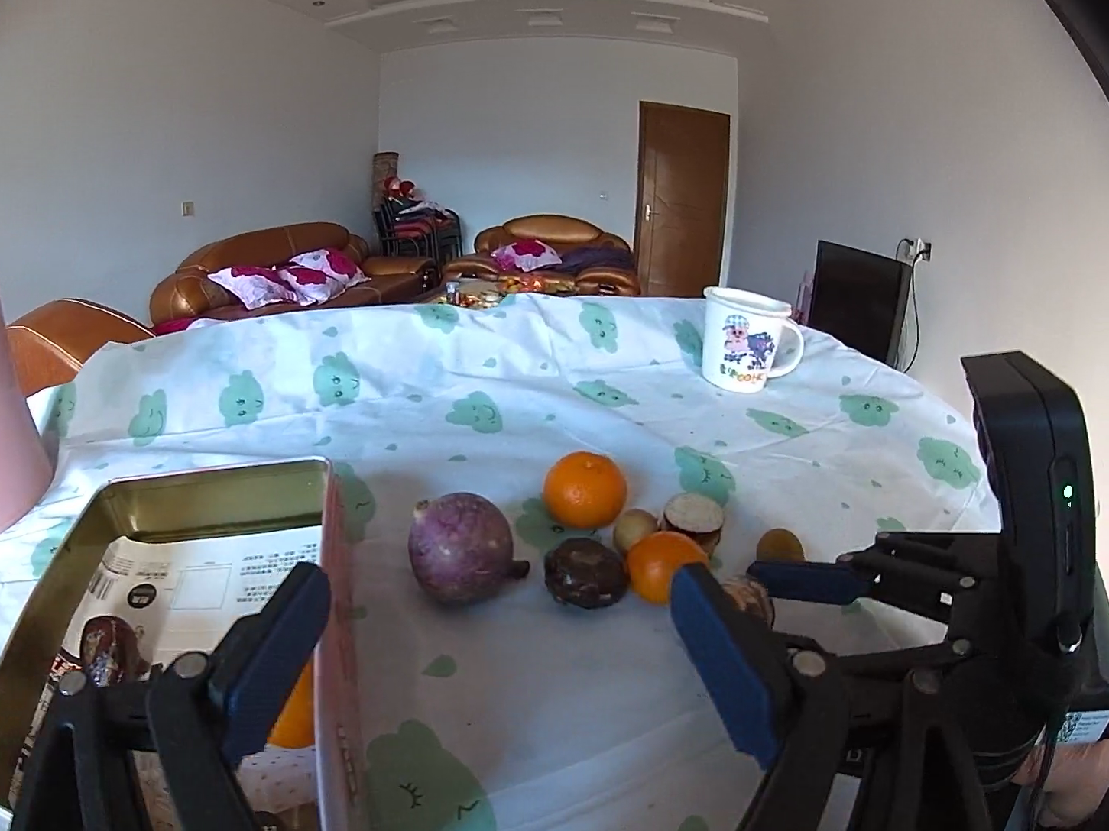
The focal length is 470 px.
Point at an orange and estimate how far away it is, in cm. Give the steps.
Pixel: (585, 485)
Endpoints: (544, 482), (625, 500)
Size in the image = √((625 - 544)² + (500 - 482)²) = 83 px
Physical size ≈ 4.5 cm
Distance from the camera = focal length × physical size / size in the image = 470 × 4.5 / 83 = 25.5 cm
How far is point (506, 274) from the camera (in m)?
3.290
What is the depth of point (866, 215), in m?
1.480
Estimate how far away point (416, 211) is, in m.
3.870
